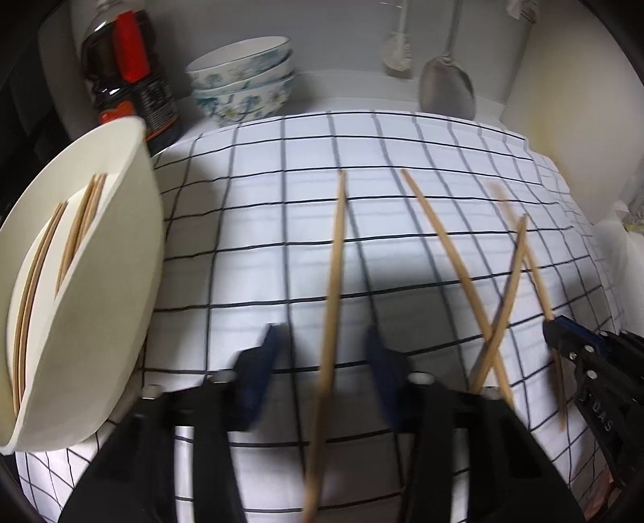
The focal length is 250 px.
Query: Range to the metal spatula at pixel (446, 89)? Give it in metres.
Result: 0.216 m.
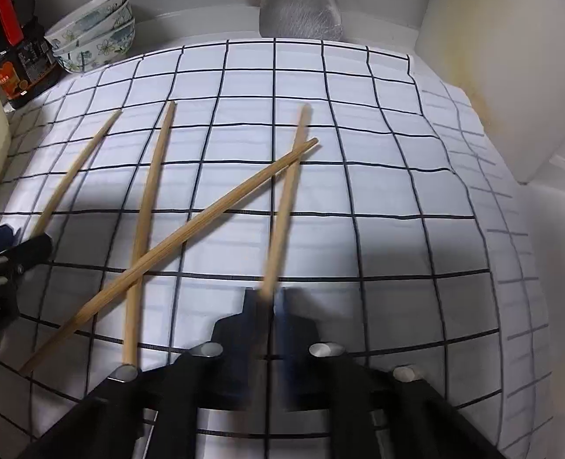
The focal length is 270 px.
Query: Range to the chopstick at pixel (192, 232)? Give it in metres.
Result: 0.141 m.
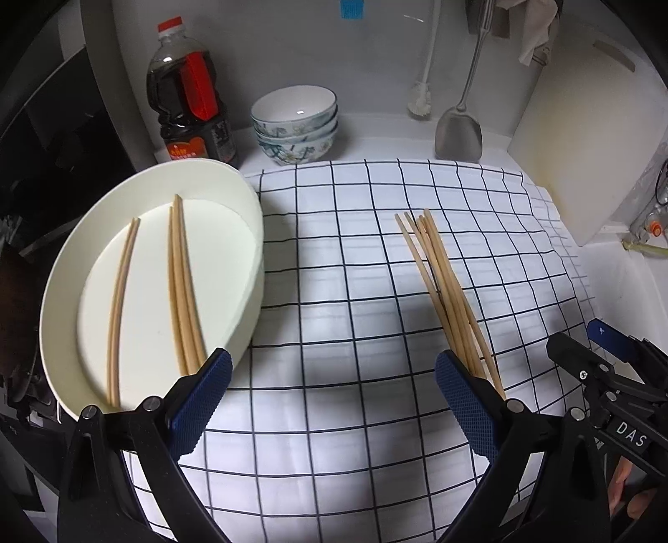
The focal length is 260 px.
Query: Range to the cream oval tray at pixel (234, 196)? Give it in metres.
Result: 0.246 m.
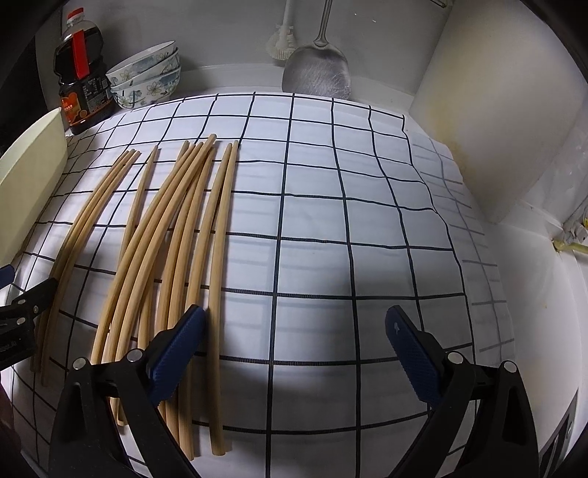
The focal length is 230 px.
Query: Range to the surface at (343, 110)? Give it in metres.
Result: 0.228 m.
